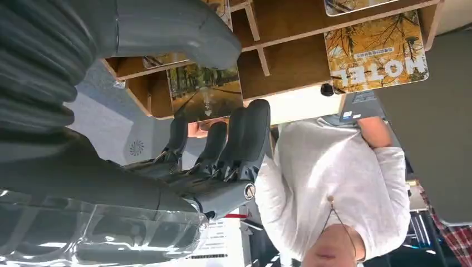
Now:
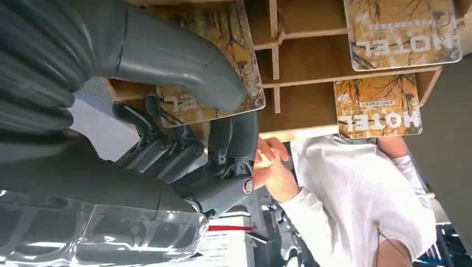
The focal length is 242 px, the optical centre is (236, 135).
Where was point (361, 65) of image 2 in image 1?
[335, 9]
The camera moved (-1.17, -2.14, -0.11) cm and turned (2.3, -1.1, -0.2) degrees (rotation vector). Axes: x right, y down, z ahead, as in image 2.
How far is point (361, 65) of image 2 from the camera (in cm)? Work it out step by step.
In image 1: (335, 9)
Lens distortion: small
Without the rotation = (335, 9) rotated by (-2.3, 1.1, 0.2) degrees = (339, 21)
Shift in y = 21 − 65 = -44 px
Pixels from centre = 21 − 135 = -114 px
Depth = (focal length × move down − pixels from centre × move ahead) ÷ shift = (242 × (-2.14) − (-114) × (-0.11)) ÷ (-44) = (-517.88 − 12.54) ÷ (-44) = -530.42 ÷ (-44) = 12.1 cm
